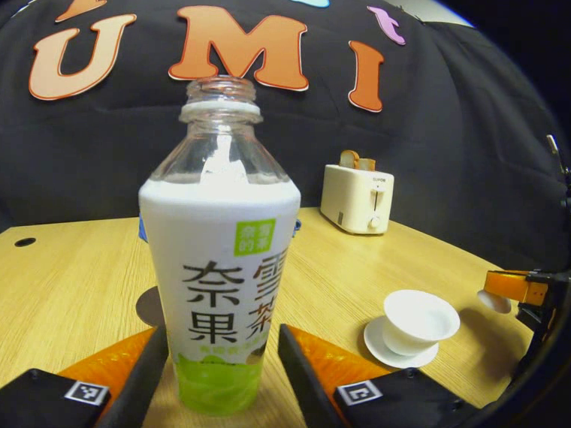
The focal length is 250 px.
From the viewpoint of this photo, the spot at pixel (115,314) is 19.7 centimeters away.
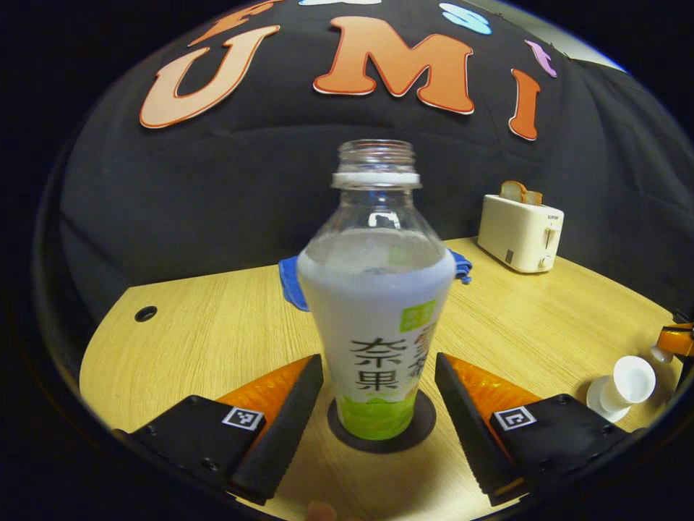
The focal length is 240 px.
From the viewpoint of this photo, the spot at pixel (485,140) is 56.1 centimeters away.
